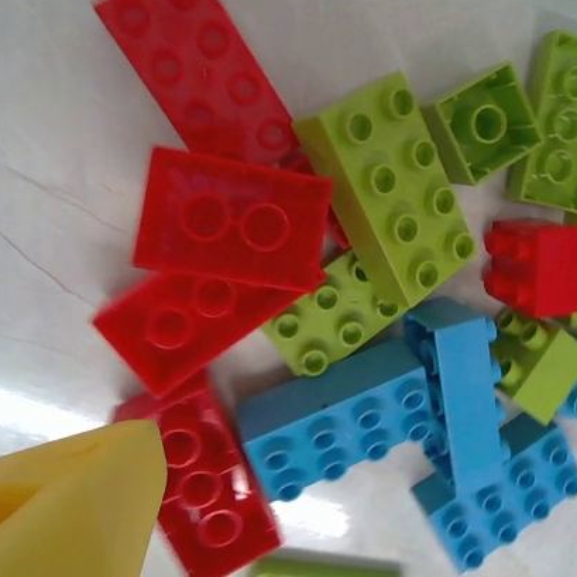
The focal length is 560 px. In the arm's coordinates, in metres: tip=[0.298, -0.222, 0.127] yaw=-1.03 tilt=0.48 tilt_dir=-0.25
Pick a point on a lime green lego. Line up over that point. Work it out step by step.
Lime green lego: at (572, 83)
Where the gripper would land: (274, 320)
Offset right in the picture ≈ 0.119 m
Offset up in the picture ≈ 0.079 m
Picture right, in the arm's axes = (cos(yaw), sin(yaw)) = (cos(-1.03), sin(-1.03)) = (0.515, -0.857)
Picture up, in the arm's axes = (-sin(yaw), cos(yaw)) = (0.857, 0.515)
Move = offset right · picture right + offset up · picture up = 0.119 · (0.515, -0.857) + 0.079 · (0.857, 0.515) = (0.129, -0.061) m
Target = tip + move = (0.298, -0.222) + (0.129, -0.061) = (0.427, -0.283) m
Length of the move = √(0.129² + (-0.061)²) = 0.143 m
Lined up already (within 0.02 m)? 0.143 ≥ 0.02, so no
